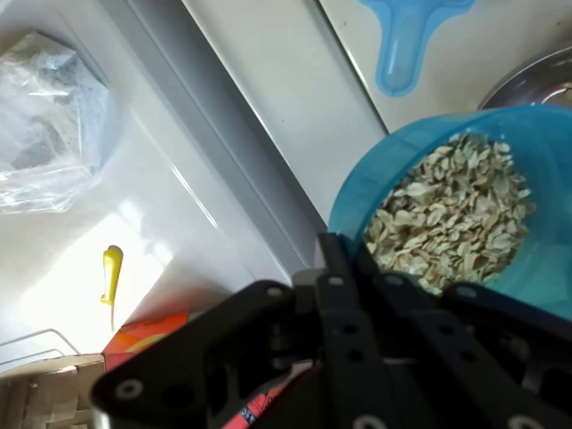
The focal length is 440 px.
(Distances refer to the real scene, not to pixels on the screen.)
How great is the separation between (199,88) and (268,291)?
31.2 centimetres

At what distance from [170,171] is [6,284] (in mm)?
391

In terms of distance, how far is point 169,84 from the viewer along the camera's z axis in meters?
0.379

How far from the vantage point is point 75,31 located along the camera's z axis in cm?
36.0

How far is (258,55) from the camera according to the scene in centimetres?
32.8

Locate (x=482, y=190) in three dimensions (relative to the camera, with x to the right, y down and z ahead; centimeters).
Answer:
(8.5, -1.0, 19.7)

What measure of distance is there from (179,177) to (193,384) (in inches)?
13.65

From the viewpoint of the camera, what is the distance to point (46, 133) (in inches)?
15.93

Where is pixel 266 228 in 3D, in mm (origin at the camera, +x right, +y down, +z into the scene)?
(-20, 14, 441)

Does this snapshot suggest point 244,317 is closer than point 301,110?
Yes

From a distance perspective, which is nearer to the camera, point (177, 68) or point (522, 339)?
point (522, 339)

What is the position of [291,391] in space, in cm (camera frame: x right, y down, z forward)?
(0.1, 3.6, 8.8)

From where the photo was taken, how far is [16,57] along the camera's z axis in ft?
1.170

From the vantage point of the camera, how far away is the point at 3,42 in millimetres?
384

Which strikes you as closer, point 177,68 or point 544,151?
point 544,151

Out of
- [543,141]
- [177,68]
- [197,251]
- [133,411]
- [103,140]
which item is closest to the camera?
[133,411]

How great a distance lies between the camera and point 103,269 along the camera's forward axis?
52.4 centimetres

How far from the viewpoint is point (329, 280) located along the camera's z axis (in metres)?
0.129

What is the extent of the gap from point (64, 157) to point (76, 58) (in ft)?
0.314

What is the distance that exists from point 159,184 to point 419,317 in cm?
36.3

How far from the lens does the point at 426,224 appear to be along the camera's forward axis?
197 mm

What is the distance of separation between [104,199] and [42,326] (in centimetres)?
32.7

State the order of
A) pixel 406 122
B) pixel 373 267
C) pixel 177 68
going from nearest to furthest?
1. pixel 373 267
2. pixel 406 122
3. pixel 177 68
